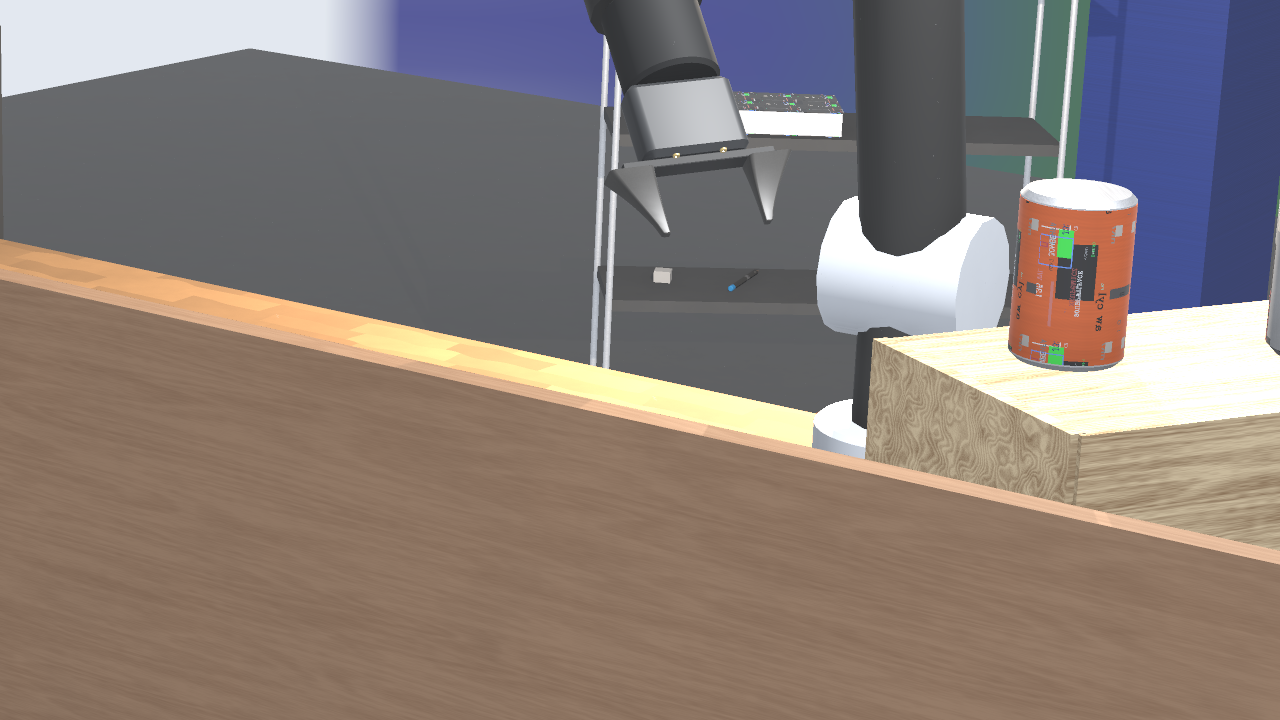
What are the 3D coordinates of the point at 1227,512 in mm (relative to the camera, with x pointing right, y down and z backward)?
(358, 93, -1851)

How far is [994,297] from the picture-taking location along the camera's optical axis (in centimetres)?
234.4

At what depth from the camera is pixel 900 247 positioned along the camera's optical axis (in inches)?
90.20

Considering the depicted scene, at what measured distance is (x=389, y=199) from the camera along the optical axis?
257.44 inches

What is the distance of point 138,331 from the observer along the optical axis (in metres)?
1.85

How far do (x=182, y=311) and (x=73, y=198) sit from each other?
15.303ft

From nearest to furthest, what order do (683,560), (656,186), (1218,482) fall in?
(683,560), (1218,482), (656,186)

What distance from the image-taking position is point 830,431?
2.35 metres

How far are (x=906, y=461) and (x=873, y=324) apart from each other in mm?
390

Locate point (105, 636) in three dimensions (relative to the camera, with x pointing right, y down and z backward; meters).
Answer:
(-0.338, 0.175, -1.923)

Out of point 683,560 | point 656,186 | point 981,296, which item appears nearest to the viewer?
point 683,560

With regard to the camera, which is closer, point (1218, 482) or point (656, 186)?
point (1218, 482)

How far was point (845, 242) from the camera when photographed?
2317 millimetres

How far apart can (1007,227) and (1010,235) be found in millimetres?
74

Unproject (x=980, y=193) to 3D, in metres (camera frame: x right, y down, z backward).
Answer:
(0.769, -0.376, -6.864)

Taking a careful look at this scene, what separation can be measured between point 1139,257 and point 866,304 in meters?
2.37

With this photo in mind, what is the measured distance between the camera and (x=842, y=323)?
2.34m

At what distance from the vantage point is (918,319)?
2296 millimetres

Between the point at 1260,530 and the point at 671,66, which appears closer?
the point at 1260,530

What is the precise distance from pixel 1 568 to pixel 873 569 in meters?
0.64

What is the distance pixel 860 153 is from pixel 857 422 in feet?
0.71

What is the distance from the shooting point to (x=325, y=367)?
5.848ft
